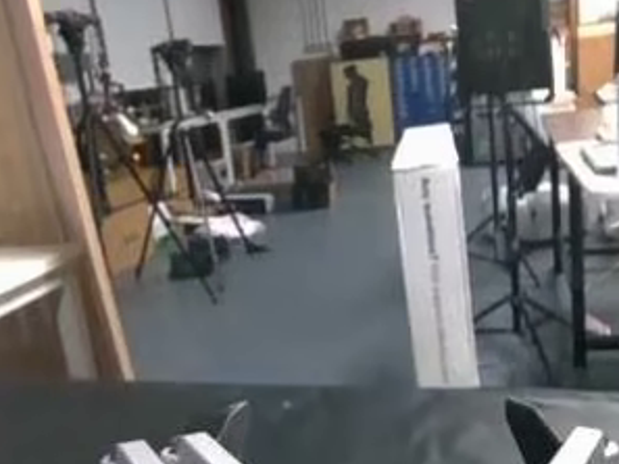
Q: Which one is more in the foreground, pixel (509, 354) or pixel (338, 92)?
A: Pixel (509, 354).
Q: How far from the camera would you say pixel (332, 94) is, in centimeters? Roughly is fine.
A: 748 cm.
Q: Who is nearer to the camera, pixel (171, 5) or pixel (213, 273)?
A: Pixel (213, 273).
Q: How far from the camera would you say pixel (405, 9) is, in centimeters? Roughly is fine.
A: 746 cm.
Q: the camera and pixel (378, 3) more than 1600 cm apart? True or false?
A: False.
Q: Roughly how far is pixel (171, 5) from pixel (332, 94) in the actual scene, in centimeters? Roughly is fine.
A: 187 cm.
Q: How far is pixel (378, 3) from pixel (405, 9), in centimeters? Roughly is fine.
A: 30 cm.
